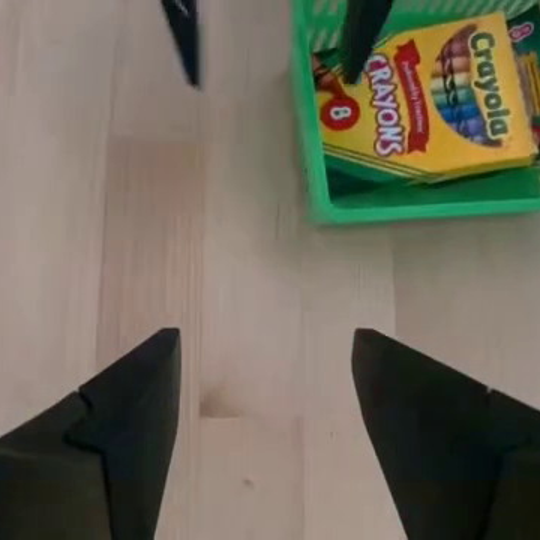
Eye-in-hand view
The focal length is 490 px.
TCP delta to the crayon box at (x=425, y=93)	Right 3 in, up 2 in, forward 5 in
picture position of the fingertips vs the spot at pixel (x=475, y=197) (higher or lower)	Lower
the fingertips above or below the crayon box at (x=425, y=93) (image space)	Below
